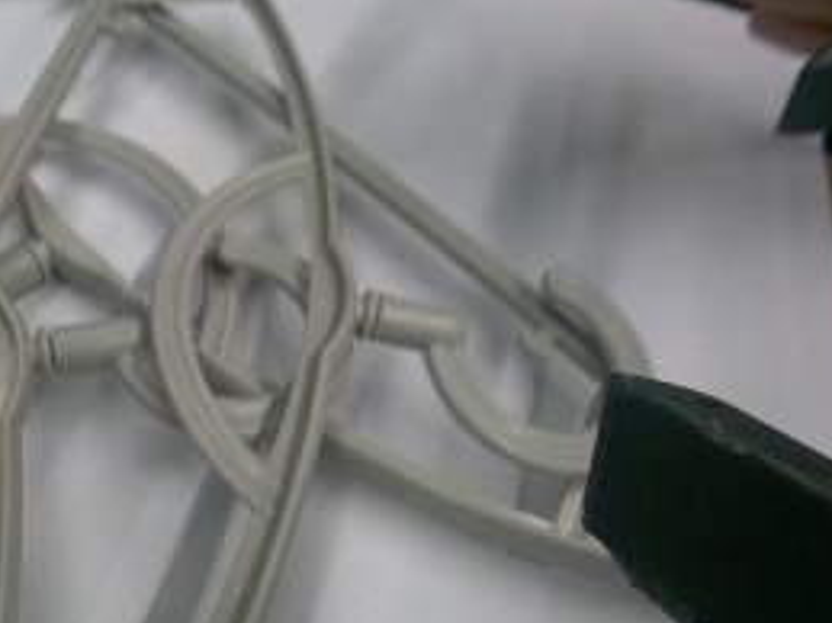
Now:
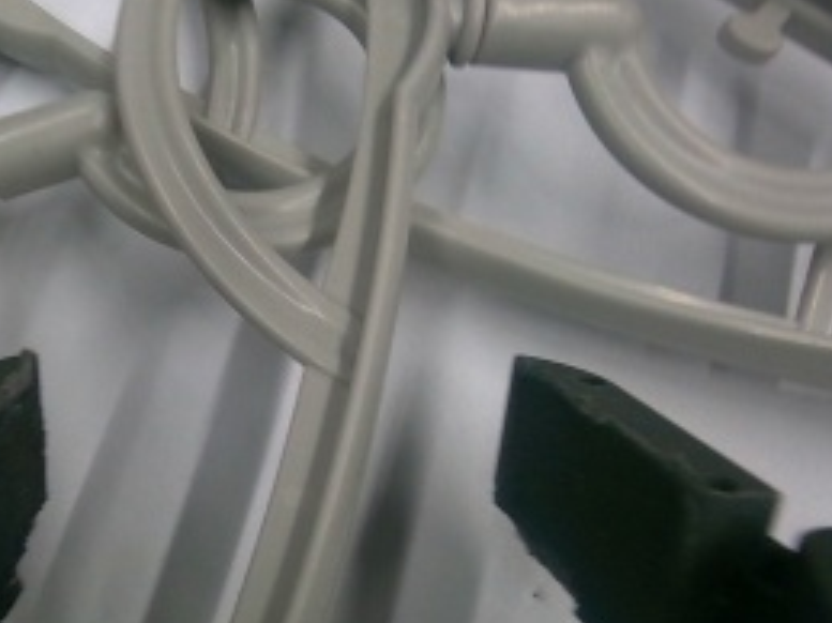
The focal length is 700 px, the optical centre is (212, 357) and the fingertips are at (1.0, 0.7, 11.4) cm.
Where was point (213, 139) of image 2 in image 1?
[202, 357]
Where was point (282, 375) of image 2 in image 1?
[231, 519]
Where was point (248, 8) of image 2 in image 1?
[232, 275]
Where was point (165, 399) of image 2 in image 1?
[147, 529]
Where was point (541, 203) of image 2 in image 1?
[409, 431]
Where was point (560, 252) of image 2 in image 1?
[418, 464]
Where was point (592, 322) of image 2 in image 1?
[433, 513]
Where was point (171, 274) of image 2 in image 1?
[161, 444]
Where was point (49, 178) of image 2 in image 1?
[95, 368]
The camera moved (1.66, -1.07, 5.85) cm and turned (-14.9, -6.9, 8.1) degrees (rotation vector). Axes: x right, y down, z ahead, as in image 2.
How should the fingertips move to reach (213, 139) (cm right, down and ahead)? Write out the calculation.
Same point in image 1: (202, 357)
Lens distortion: small
With the camera's turn undone = (202, 357) rotated by (14.9, 6.9, -8.1) degrees = (275, 166)
Parallax in x = 275 - 213 = 62 px
Pixels from centre = 275 - 212 = 63 px
Depth = (focal length * move right - pixels from centre * move ahead) / parallax = (700 * 1.66 - 63 * 5.85) / 62 = (1162 - 368.55) / 62 = 793.45 / 62 = 12.8 cm
Right of the camera = (x - centre x) * depth / focal length = (213 - 212) * 12.8 / 700 = 0.0 cm
Down from the camera = (y - centre y) * depth / focal length = (139 - 357) * 12.8 / 700 = -4.0 cm
From the fingertips = (right, down, depth) - fingertips = (0.0, -4.0, 12.8) - (1.0, 0.7, 11.4) = (-1.0, -4.7, 1.4) cm
Between the fingers? no
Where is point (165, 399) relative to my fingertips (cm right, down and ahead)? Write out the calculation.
Same point in image 1: (147, 529)
Lens distortion: small
With the camera's turn undone = (147, 529) rotated by (14.9, 6.9, -8.1) degrees = (244, 345)
Parallax in x = 244 - 165 = 79 px
Pixels from centre = 244 - 212 = 32 px
Depth = (focal length * move right - pixels from centre * move ahead) / parallax = (700 * 1.66 - 32 * 5.85) / 79 = (1162 - 187.2) / 79 = 974.8 / 79 = 12.3 cm
Right of the camera = (x - centre x) * depth / focal length = (165 - 212) * 12.3 / 700 = -0.8 cm
Down from the camera = (y - centre y) * depth / focal length = (399 - 357) * 12.3 / 700 = 0.7 cm
From the fingertips = (right, down, depth) - fingertips = (-0.8, 0.7, 12.3) - (1.0, 0.7, 11.4) = (-1.8, 0.0, 0.9) cm
Between the fingers? maybe
